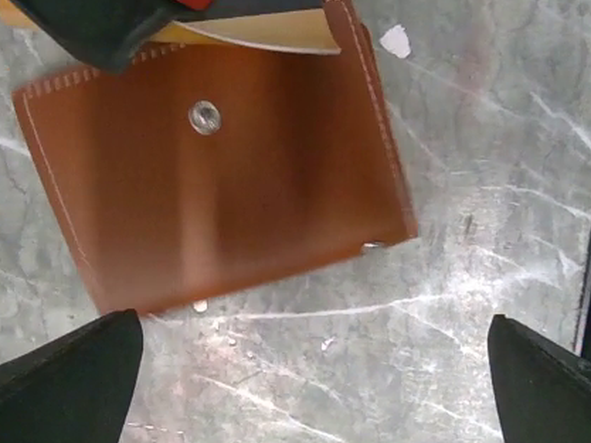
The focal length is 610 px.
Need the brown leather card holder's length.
10.6 centimeters
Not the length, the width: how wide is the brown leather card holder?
7.4 centimeters
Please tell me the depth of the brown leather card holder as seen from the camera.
18.5 centimeters
